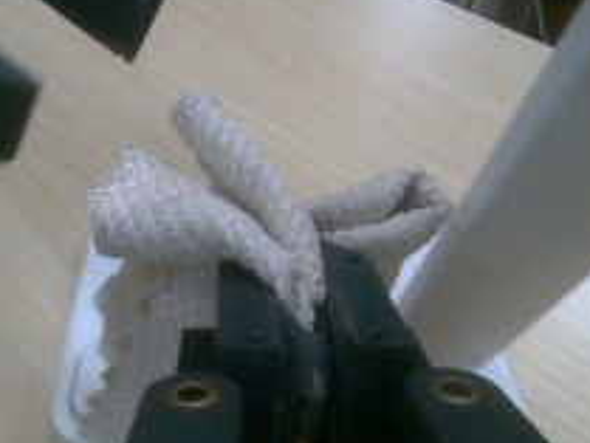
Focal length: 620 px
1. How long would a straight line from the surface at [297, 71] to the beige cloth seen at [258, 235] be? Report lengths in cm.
34.2 cm
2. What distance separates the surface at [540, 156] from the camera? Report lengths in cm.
11.2 cm
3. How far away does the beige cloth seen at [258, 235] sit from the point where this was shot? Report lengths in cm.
9.0 cm
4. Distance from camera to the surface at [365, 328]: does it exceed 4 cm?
yep
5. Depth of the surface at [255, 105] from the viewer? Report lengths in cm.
38.3 cm
